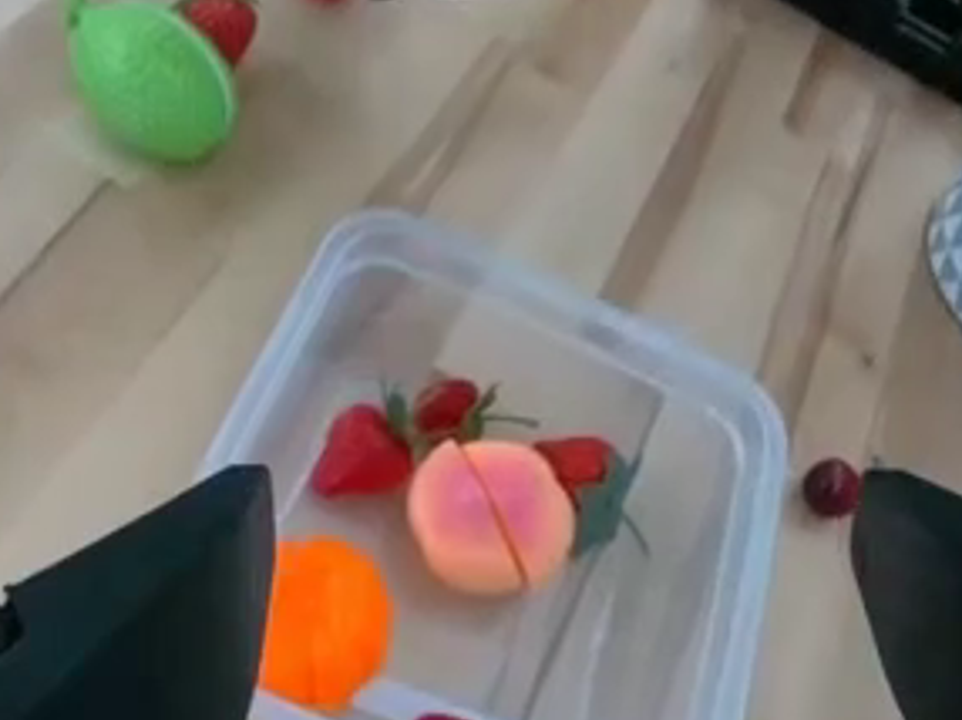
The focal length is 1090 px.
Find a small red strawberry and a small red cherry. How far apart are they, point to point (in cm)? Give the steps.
Small red strawberry: pixel (368, 462), depth ≈ 37.6 cm
Small red cherry: pixel (832, 486), depth ≈ 43.2 cm
Offset in the image plane ≈ 18.0 cm
Depth offset = 43.2 − 37.6 = 5.6 cm
Distance = √(offset in the image plane² + depth offset²) = √(18.0² + 5.6²) = 18.9 cm
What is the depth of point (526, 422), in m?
0.423
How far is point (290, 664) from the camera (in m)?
0.314
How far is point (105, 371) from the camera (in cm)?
38.2
